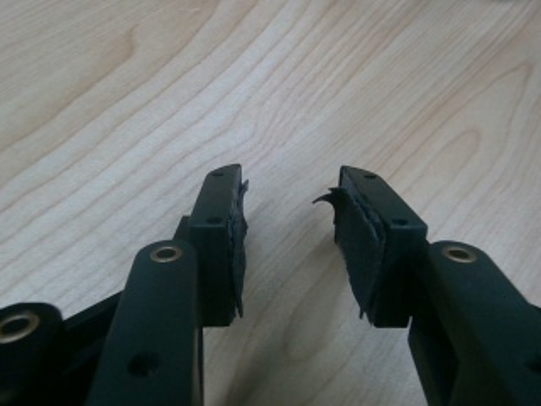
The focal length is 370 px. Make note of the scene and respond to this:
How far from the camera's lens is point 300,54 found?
151 millimetres

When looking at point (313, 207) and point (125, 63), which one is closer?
point (313, 207)

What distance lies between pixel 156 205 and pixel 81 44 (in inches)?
3.30

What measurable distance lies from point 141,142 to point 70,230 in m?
0.037

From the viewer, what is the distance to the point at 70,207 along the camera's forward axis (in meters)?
0.113

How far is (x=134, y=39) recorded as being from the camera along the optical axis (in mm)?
150

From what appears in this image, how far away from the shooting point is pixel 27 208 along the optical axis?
11.2 cm

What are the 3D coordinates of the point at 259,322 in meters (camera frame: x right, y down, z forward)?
(-0.003, 0.032, 0.100)

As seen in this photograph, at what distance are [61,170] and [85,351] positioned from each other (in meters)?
0.077

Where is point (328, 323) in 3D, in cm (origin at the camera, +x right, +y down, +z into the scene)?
(1.6, 3.3, 10.1)

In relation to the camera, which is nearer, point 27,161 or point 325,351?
point 325,351

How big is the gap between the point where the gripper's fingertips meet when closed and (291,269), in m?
0.014

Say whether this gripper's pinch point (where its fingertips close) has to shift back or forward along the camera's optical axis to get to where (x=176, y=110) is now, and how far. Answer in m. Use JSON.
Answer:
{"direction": "forward", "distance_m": 0.020}

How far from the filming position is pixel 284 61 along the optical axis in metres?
0.149

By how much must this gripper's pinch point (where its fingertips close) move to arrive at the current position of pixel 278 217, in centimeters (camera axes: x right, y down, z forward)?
(-0.5, -0.3, 0.2)

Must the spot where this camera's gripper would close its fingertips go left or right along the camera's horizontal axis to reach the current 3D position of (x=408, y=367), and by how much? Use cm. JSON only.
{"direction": "right", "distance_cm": 2.9}

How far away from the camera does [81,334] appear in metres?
0.063

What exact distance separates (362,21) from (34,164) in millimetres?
144

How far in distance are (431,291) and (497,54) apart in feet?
0.460

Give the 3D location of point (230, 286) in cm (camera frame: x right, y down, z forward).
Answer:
(-0.8, 1.8, 7.8)

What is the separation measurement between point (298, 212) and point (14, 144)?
0.099 meters

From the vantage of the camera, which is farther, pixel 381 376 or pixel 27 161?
pixel 27 161

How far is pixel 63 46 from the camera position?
14.6 cm

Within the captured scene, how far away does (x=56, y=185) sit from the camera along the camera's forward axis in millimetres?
116

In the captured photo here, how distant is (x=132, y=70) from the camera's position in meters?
0.142

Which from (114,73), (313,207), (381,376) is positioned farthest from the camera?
(114,73)

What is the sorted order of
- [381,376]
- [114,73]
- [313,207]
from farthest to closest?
[114,73]
[313,207]
[381,376]
